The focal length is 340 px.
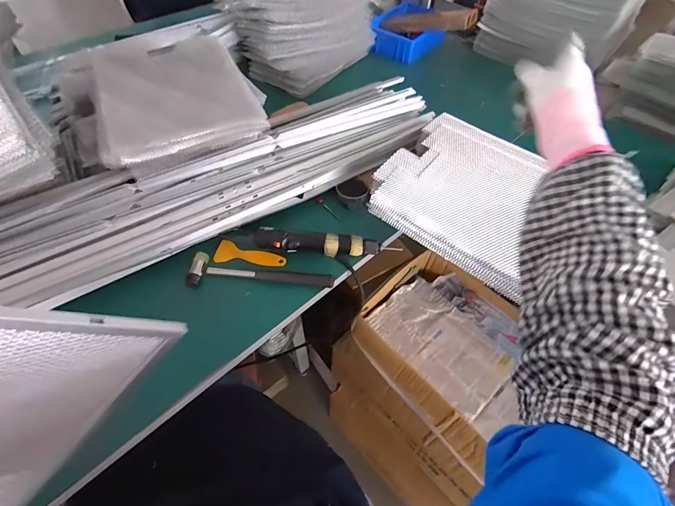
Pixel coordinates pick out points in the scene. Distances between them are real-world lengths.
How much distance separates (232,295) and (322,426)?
0.801m

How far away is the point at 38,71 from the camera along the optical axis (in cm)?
86.3

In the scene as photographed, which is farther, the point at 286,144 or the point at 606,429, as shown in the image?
the point at 286,144

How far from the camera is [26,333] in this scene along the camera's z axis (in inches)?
8.88

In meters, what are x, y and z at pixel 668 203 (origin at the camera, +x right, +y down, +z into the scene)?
(0.550, -0.083, 0.572)

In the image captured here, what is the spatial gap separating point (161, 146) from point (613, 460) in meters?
0.654

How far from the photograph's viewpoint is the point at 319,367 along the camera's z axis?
3.952 feet

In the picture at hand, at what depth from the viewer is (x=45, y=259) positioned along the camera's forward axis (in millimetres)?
533

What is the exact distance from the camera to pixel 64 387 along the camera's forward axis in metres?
0.286

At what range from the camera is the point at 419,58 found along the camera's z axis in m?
1.020

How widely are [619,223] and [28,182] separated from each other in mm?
797

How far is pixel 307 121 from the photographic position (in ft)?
2.392

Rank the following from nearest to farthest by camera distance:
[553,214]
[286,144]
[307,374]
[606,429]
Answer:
1. [606,429]
2. [553,214]
3. [286,144]
4. [307,374]

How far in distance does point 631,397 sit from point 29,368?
0.429 m

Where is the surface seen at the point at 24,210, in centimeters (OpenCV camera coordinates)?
(-50.5, -6.9, 55.6)

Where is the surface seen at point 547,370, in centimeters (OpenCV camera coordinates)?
(17.4, 9.7, 28.5)

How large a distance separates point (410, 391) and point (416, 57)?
91.6cm

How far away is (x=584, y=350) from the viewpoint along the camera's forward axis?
0.268m

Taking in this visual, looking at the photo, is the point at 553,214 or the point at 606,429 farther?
the point at 553,214

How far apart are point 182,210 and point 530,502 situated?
1.933 feet

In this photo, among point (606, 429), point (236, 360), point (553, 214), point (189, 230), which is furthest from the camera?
point (189, 230)

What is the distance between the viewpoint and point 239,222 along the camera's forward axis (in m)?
0.619

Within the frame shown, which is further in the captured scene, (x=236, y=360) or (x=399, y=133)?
(x=399, y=133)
